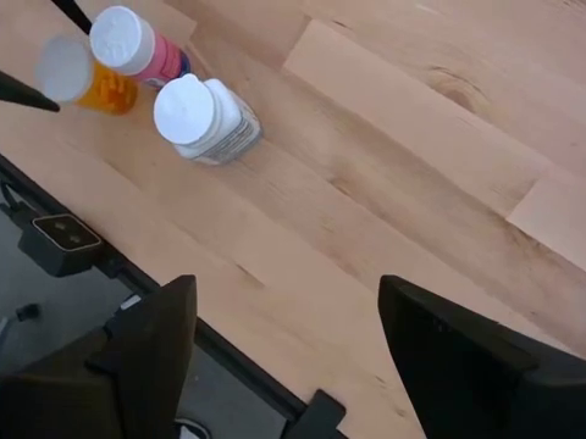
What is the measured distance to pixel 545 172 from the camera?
27.5 cm

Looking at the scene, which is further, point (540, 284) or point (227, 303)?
point (227, 303)

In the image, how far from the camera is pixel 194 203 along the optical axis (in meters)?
0.32

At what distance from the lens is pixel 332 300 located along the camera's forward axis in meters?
0.30

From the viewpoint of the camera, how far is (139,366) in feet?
0.21

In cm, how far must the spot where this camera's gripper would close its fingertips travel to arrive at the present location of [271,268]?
20.3

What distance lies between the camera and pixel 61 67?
261 mm

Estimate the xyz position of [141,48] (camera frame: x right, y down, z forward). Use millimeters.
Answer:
(-95, -108, 241)

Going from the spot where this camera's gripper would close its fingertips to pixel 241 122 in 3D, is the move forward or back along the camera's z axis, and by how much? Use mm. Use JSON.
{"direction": "forward", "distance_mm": 148}

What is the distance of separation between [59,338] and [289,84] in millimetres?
1381

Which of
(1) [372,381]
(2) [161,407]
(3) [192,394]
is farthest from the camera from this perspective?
(3) [192,394]

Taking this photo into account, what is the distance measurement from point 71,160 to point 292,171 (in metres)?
0.20

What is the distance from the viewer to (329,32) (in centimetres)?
29.4

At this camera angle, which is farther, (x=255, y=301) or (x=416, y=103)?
(x=255, y=301)

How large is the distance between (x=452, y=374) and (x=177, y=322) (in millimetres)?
56

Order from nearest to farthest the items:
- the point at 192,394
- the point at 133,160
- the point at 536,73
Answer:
the point at 536,73 → the point at 133,160 → the point at 192,394

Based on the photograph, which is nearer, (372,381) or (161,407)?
(161,407)

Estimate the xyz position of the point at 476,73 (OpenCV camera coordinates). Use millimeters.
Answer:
(122, -98, 279)

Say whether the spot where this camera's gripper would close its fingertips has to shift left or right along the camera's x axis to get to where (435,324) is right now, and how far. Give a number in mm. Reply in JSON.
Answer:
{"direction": "right", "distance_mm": 28}

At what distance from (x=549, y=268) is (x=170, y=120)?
0.26 meters

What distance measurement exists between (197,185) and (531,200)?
23.9cm

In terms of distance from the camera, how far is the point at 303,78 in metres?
0.30

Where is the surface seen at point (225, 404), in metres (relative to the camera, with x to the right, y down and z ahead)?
(-0.207, 0.562, 1.182)

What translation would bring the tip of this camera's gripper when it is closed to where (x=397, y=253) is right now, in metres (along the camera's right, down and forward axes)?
(0.074, 0.005, 0.184)

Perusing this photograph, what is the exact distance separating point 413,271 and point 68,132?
0.31 metres

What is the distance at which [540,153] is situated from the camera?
275 mm

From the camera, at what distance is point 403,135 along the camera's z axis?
11.37 inches
